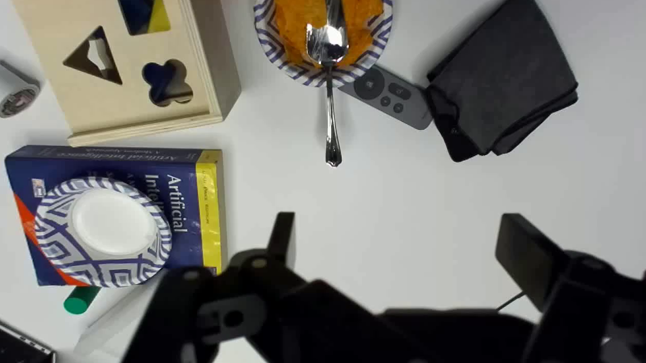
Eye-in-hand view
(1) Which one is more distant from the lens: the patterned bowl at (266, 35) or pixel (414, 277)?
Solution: Farther: pixel (414, 277)
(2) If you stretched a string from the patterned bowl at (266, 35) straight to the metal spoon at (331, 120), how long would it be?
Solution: That's roughly 11.9 centimeters.
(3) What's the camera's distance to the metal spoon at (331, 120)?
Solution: About 45.6 centimeters from the camera.
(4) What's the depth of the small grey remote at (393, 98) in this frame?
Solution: Looks like 48.2 centimeters.
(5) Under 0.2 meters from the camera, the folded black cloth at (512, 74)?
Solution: Nope.
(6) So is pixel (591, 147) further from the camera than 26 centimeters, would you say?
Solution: Yep.
